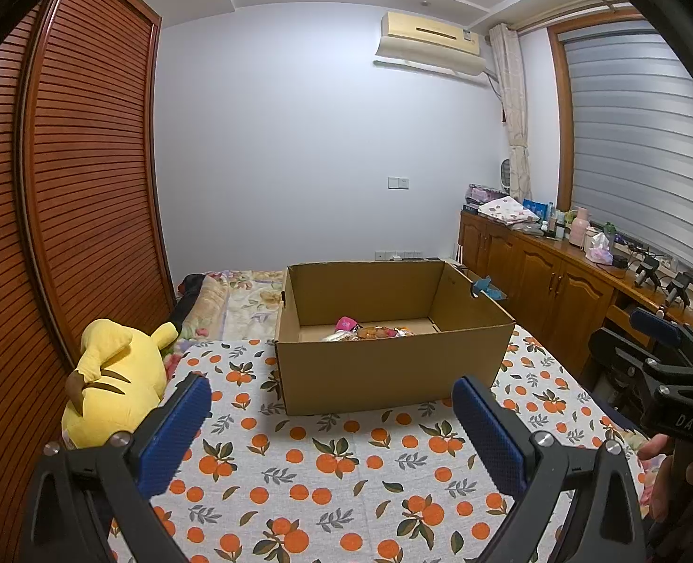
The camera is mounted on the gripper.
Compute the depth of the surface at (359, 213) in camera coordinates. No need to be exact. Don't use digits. Two hundred eighteen centimetres.
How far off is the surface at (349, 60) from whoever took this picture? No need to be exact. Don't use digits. One hundred sixty-nine centimetres.
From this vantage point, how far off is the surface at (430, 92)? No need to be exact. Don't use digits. One hundred eighty-seven centimetres.
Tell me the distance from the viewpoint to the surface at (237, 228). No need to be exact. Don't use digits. Two hundred six centimetres.
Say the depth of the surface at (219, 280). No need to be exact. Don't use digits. One hundred twenty-five centimetres.
